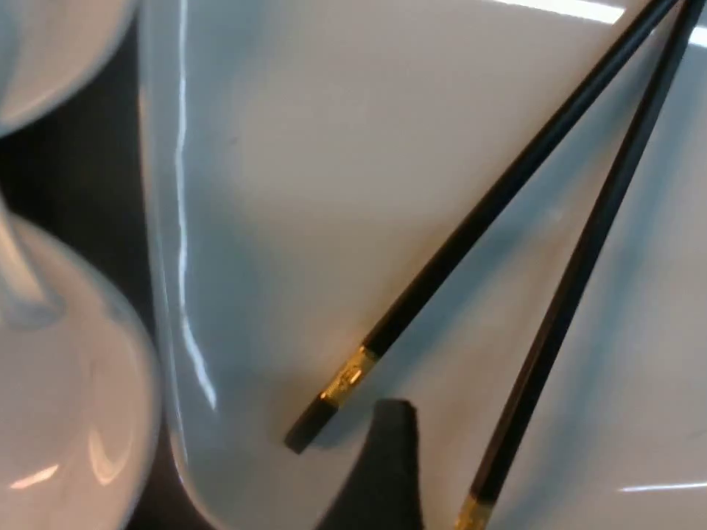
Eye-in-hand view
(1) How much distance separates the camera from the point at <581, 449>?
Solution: 20.5 cm
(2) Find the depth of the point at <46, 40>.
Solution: 17.8 cm
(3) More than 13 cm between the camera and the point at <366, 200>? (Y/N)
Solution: Y
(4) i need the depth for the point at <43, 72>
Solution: 17.5 cm
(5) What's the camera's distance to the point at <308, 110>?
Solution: 18.8 cm
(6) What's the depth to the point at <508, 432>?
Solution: 20.0 cm
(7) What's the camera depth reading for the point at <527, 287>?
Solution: 19.5 cm
